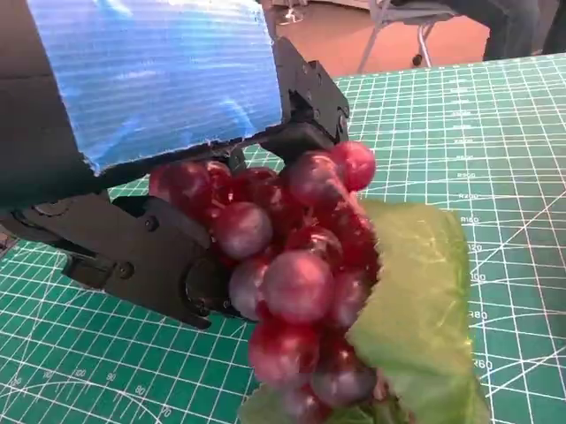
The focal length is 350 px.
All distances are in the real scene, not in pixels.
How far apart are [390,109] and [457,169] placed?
0.077 metres

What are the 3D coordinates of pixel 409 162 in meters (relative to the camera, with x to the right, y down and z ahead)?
(0.072, -0.029, 0.195)

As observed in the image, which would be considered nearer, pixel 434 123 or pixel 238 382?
pixel 238 382

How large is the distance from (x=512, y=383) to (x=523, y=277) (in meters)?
0.043

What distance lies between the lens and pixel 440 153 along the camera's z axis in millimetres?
194

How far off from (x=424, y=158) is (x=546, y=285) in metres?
0.091

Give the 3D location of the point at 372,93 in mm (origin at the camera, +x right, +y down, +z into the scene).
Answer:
(69, -92, 261)

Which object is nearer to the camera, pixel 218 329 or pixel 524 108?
pixel 218 329

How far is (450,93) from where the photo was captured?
237 millimetres

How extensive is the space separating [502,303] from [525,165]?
0.086 meters

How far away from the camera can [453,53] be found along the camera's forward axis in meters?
1.865

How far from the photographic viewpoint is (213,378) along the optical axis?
129 millimetres

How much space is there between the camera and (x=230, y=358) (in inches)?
5.22

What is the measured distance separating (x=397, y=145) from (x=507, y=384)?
0.456ft

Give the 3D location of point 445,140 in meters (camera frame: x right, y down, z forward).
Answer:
(0.096, -0.043, 0.202)

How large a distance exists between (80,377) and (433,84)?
0.902 ft

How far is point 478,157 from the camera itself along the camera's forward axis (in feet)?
0.608

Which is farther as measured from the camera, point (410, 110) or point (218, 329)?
point (410, 110)

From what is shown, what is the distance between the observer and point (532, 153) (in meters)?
0.179

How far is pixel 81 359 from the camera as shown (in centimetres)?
14.8

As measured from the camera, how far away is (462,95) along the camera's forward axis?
23.1cm
